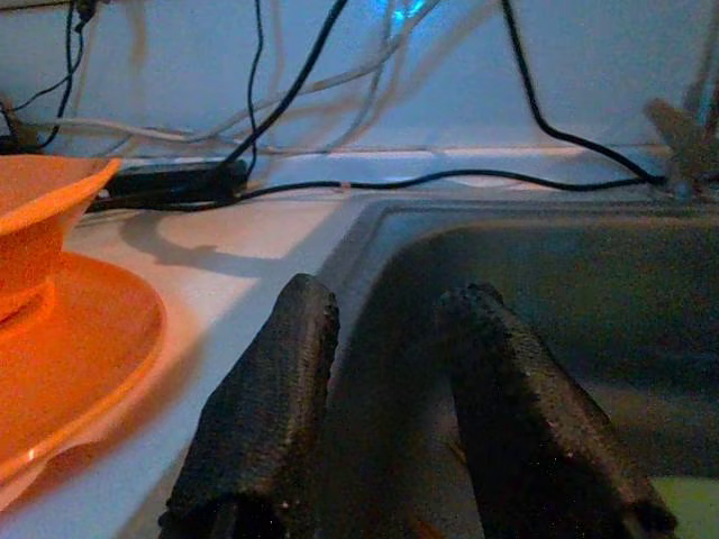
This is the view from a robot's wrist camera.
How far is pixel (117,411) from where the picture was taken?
About 15.8 centimeters.
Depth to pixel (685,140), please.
29.8 centimeters or so.
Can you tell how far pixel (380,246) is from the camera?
Roughly 28.8 centimeters from the viewpoint.
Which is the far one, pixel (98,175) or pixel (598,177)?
pixel (598,177)
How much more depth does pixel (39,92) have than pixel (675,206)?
Approximately 17.7 centimeters.
